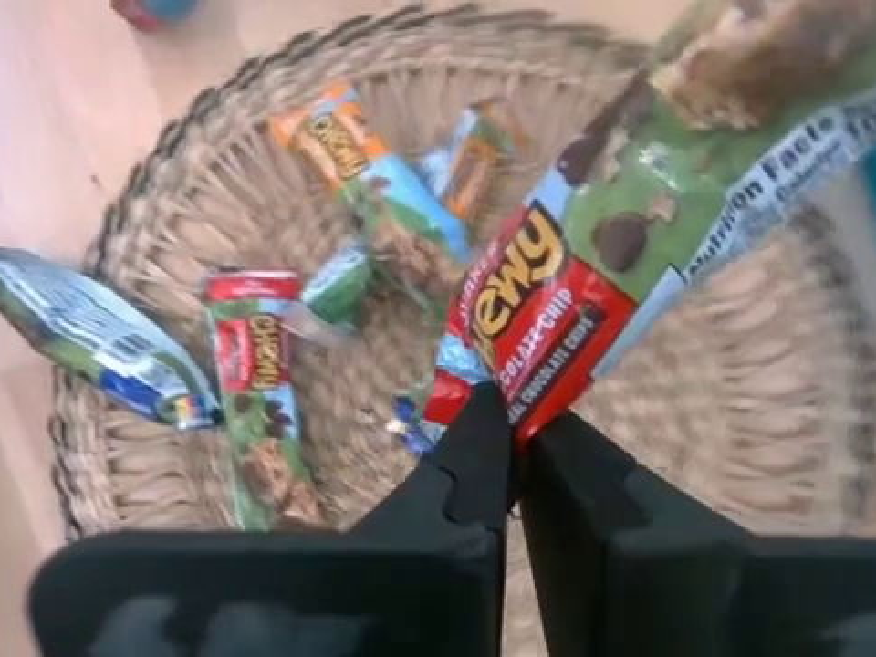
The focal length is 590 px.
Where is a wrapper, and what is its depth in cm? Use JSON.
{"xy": [70, 316], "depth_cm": 26.2}
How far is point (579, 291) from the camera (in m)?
0.084
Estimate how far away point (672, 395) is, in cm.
25.8
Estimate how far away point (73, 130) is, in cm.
28.8
